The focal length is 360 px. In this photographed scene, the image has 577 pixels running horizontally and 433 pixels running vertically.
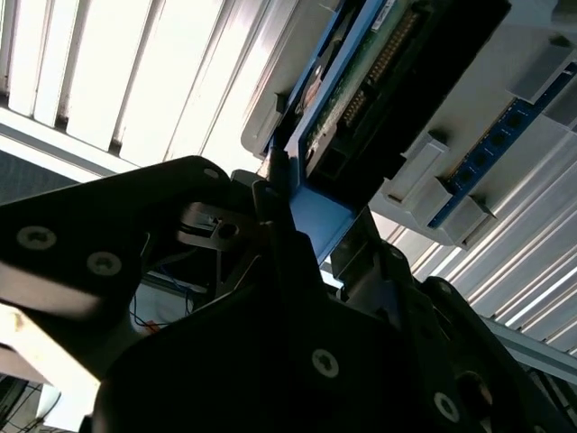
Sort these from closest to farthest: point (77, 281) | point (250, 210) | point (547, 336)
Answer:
point (77, 281)
point (250, 210)
point (547, 336)

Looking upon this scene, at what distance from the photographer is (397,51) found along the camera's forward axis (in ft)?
0.310

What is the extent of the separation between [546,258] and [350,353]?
1.126ft

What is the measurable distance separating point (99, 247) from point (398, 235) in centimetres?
27.8

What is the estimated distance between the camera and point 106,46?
230 millimetres

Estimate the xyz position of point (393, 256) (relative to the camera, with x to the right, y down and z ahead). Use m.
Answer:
(0.034, 0.014, 0.116)

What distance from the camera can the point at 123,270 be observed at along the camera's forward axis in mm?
68

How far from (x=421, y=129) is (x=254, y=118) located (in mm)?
165

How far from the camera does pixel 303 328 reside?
0.225ft

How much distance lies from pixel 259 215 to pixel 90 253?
4.5cm

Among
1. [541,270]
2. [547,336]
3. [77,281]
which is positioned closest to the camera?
[77,281]

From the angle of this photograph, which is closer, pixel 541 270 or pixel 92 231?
pixel 92 231

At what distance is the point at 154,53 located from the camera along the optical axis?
0.233 m

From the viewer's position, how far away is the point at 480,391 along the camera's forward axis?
0.275ft

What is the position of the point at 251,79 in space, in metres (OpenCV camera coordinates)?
(-0.024, -0.092, 0.243)

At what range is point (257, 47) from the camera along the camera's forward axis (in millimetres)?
232

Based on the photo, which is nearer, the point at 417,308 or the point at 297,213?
the point at 417,308

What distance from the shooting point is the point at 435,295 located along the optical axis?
0.358ft

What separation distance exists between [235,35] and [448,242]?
0.234 metres

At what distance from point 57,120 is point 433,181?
0.285 meters

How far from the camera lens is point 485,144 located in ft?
0.831

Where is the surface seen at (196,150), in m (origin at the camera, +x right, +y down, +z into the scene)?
(-0.069, -0.049, 0.271)
